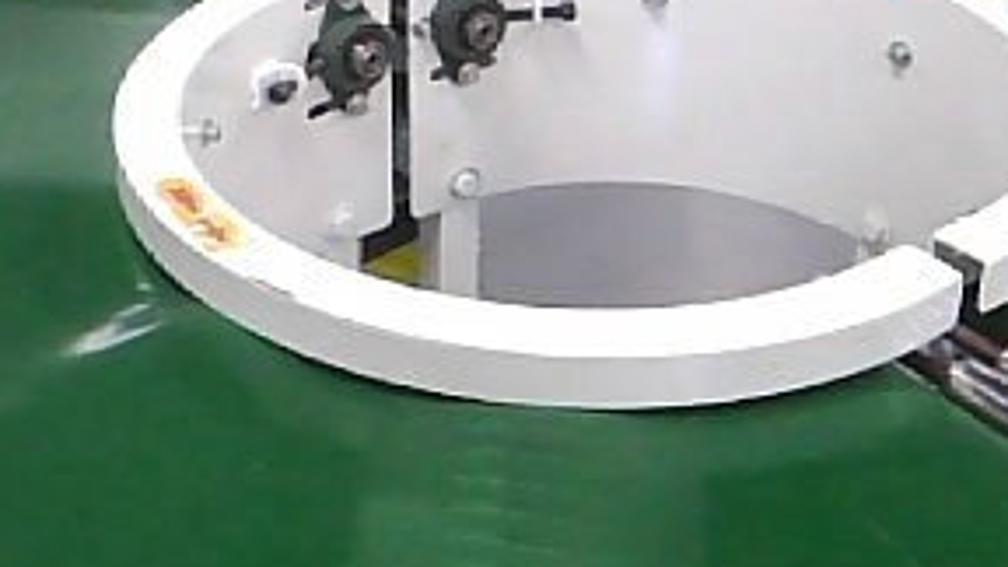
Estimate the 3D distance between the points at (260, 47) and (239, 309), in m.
0.346
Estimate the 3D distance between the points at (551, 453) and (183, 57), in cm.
43.7
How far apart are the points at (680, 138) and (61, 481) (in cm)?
72.4
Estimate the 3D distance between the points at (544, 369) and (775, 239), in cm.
166.3
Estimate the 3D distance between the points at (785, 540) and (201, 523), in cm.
26.6
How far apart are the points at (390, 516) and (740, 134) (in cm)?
68.7
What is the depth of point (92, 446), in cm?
83.5
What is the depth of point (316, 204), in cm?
133.0
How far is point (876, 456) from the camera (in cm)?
83.3
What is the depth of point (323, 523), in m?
0.788
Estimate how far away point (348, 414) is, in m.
0.860
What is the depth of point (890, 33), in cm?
127.5
